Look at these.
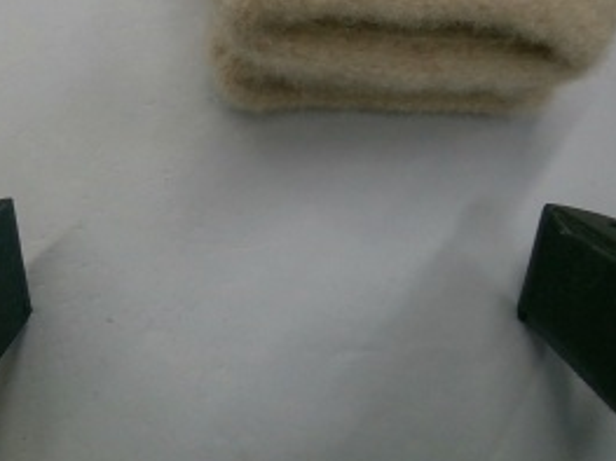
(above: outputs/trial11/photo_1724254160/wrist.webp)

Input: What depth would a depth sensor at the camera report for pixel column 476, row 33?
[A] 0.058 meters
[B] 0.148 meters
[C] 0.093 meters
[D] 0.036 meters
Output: C
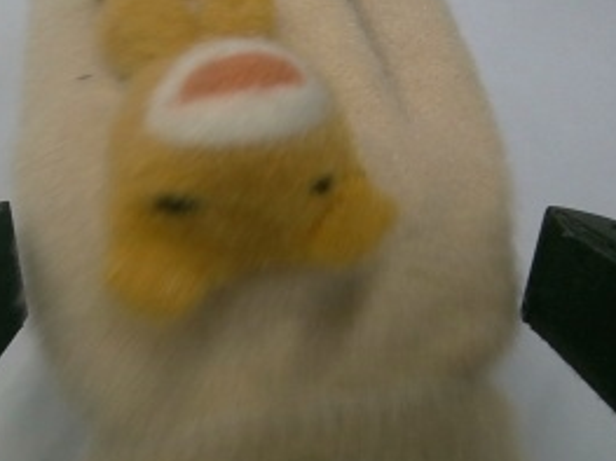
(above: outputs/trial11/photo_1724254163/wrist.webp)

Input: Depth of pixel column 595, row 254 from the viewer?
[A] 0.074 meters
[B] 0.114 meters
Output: A
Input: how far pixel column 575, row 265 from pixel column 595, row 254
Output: 0.005 meters
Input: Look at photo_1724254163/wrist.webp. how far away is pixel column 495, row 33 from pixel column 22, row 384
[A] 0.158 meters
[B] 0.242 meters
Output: A
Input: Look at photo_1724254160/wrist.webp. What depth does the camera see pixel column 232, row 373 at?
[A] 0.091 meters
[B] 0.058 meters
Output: A
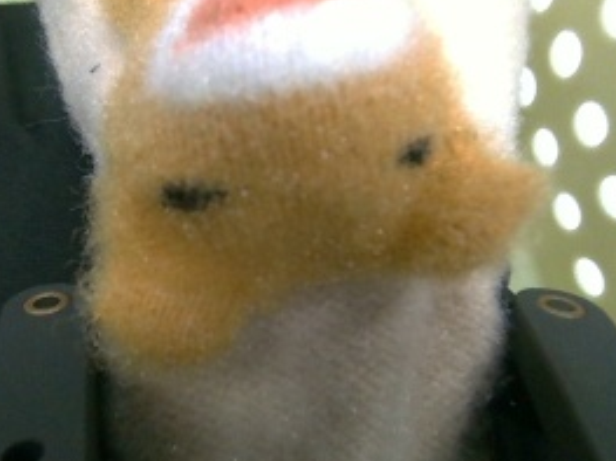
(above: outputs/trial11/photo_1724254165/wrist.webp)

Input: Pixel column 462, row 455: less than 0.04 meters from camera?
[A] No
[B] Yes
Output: A
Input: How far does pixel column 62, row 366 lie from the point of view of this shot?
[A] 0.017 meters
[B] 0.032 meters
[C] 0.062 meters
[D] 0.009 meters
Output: C
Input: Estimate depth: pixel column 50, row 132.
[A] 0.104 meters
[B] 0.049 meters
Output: A
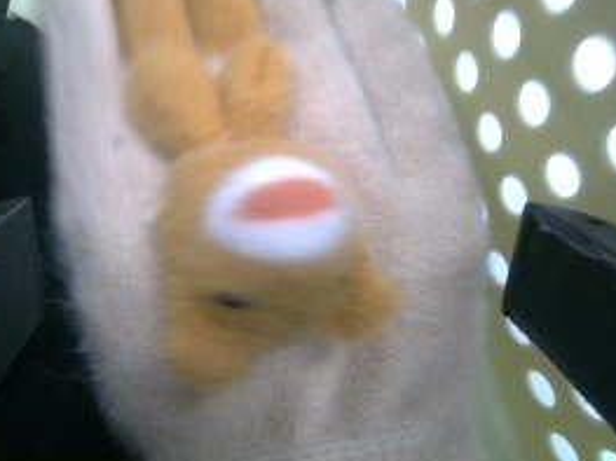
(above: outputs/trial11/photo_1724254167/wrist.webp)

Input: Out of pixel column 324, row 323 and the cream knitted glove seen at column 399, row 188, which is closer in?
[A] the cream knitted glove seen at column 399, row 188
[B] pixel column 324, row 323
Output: B
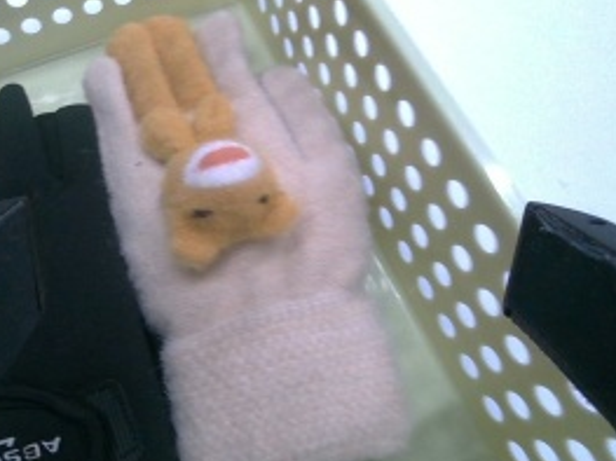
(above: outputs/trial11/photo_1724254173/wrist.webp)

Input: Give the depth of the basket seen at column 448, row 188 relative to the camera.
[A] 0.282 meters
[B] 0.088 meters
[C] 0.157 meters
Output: C
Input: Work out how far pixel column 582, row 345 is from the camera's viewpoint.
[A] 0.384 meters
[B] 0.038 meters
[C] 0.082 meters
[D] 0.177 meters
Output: C
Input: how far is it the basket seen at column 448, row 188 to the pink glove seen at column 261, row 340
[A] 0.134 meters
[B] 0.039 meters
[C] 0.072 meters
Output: C
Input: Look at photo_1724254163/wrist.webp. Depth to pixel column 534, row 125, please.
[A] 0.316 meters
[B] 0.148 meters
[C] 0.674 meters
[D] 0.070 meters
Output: B
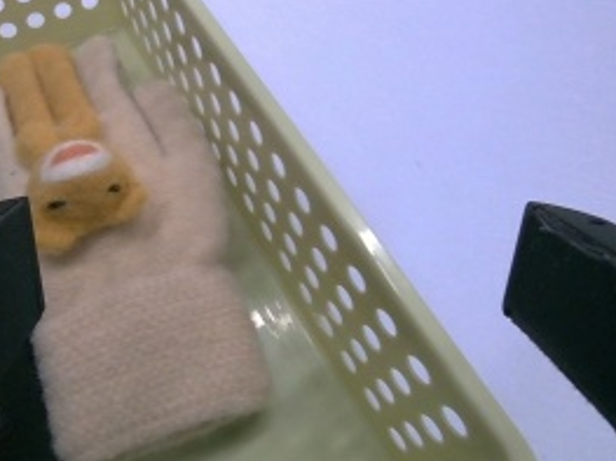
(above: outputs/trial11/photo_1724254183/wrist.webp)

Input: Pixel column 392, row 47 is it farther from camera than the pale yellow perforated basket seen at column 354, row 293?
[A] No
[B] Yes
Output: B
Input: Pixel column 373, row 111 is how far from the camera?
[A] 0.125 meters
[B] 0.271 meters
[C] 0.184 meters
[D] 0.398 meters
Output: B
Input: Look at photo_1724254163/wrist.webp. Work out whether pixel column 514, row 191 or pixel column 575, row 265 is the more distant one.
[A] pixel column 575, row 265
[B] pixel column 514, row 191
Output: B
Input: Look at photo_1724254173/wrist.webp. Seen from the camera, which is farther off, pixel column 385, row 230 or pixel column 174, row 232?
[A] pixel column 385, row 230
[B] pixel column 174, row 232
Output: A
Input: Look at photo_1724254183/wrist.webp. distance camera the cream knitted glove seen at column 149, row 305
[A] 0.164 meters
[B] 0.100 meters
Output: A
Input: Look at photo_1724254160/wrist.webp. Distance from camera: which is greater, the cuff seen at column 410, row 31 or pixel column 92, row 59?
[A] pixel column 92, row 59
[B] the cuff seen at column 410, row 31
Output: A
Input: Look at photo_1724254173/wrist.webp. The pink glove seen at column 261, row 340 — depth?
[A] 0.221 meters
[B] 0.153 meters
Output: B
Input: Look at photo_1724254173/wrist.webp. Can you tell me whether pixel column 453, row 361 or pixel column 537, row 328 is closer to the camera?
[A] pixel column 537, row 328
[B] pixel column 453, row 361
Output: A
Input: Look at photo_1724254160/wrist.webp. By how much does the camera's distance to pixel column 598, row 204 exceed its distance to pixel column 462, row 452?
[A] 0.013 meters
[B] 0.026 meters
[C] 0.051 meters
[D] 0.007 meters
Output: B
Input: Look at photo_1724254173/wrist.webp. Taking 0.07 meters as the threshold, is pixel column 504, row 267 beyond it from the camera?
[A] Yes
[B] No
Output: A
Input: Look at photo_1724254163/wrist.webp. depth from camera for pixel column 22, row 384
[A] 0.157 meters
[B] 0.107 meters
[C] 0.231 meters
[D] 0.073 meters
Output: B
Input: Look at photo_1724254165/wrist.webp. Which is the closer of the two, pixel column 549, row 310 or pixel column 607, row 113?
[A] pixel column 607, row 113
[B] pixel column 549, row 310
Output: B
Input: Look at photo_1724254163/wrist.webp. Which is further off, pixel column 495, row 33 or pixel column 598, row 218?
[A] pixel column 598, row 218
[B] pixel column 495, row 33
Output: B
